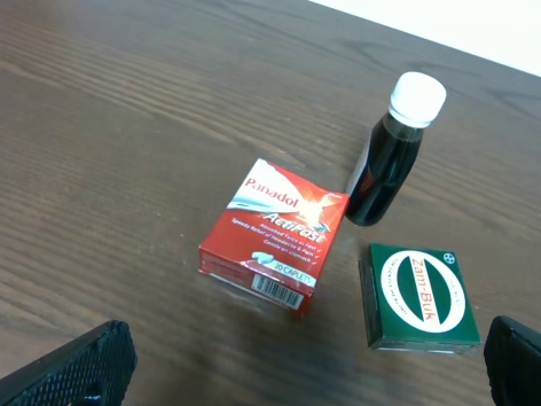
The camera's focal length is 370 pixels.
If the gripper swept sideways toward the white cap at [418, 93], which of its sides, left or right, would the gripper reach last, as seen from the camera?

right

Between saying the white cap at [418, 93] is on the photo's right and saying it is on the photo's left, which is the mistake, the second or the first?

the second

Moving your eyes downward from the top of the picture, which do you hit first: the dark bottle at [387, 155] or the white cap at [418, 93]?

the white cap

Hand placement for shoving the dark bottle at [387, 155] away from the gripper: left or right side of it, from the camera's view?

left

